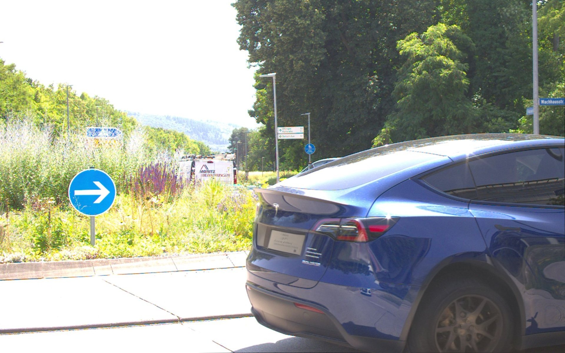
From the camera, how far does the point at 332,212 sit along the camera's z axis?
247 inches

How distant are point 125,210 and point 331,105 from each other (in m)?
48.7

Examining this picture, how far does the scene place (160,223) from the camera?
13.9 metres

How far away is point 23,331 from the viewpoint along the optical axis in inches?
323

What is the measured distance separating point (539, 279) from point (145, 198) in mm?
9709

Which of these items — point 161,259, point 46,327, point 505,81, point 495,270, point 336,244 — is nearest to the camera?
point 336,244

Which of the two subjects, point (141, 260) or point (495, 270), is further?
point (141, 260)

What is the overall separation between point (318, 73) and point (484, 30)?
10.2m

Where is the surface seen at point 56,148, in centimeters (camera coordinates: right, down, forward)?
(-356, -39, 1608)

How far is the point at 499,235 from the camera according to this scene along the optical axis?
6499 millimetres

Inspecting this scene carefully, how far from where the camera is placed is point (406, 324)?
247 inches

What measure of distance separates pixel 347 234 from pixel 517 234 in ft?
3.80

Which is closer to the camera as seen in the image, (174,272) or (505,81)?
(174,272)

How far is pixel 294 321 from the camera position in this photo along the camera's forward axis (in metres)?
6.14

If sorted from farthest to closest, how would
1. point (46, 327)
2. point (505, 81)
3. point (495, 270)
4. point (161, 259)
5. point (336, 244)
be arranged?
point (505, 81) → point (161, 259) → point (46, 327) → point (495, 270) → point (336, 244)

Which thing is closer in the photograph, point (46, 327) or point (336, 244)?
point (336, 244)

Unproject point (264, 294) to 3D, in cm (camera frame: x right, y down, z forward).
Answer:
(-10, 75, 630)

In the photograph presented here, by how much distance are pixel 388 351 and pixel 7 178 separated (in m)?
11.0

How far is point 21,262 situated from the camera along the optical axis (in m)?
11.4

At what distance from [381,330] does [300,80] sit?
173 feet

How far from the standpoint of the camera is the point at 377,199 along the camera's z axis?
6398 mm

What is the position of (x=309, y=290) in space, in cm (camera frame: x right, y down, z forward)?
(18, 71, 614)

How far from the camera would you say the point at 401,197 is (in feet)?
21.1
